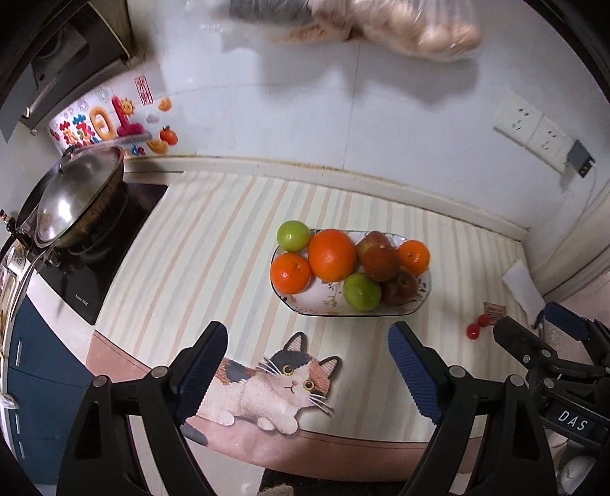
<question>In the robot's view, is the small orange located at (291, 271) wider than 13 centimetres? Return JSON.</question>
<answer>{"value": false}</answer>
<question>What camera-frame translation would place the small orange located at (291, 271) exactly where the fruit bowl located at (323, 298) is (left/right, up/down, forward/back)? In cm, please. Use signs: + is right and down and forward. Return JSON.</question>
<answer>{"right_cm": 4.9, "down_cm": 4.7, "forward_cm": 3.5}</answer>
